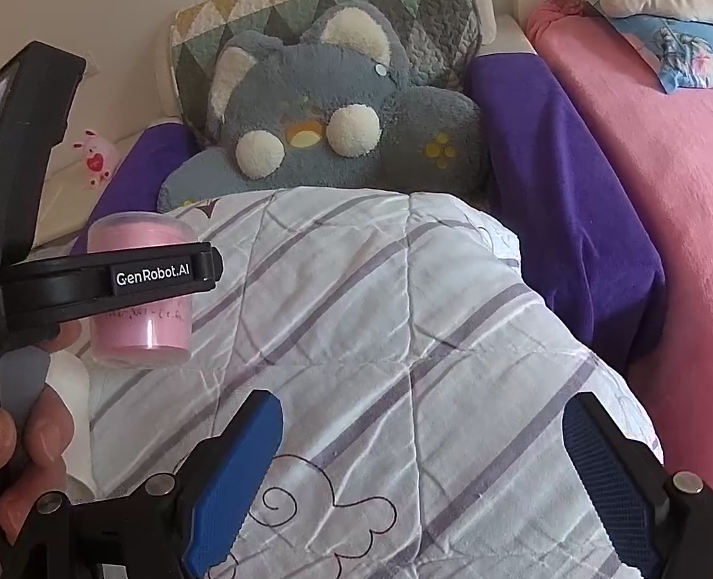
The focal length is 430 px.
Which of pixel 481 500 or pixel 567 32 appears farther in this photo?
pixel 567 32

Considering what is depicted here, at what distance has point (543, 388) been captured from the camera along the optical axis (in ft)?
0.601

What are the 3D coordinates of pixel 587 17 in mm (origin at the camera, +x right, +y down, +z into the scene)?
(502, -632, 726)

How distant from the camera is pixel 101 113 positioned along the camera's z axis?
1.135m

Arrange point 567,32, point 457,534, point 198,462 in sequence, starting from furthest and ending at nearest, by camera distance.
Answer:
point 567,32 → point 457,534 → point 198,462

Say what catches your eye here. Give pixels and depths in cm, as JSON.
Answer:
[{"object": "purple sheet", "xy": [568, 200], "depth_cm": 42.5}]

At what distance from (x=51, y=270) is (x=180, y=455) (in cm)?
14.8

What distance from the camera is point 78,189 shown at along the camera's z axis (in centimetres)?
112.5

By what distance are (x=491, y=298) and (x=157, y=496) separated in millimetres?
191

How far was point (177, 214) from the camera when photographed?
36.4 cm

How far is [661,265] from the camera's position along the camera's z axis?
0.373 meters

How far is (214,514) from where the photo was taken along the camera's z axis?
7.7 cm

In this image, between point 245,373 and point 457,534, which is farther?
point 245,373

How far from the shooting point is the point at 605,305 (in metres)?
0.394

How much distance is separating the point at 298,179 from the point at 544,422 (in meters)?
0.678

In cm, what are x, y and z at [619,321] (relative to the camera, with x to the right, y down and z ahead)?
(29.0, 3.6, 41.1)

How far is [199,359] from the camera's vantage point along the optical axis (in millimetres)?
253

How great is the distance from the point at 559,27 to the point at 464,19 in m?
0.236
